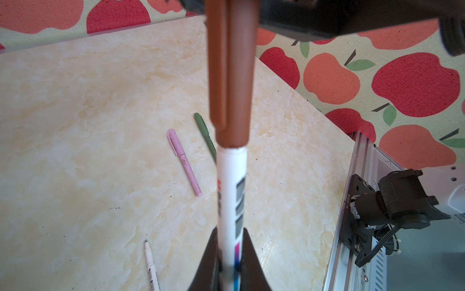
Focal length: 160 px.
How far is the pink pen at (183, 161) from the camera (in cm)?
30.0
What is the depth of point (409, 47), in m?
0.420
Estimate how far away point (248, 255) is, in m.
0.070
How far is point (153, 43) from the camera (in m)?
0.455
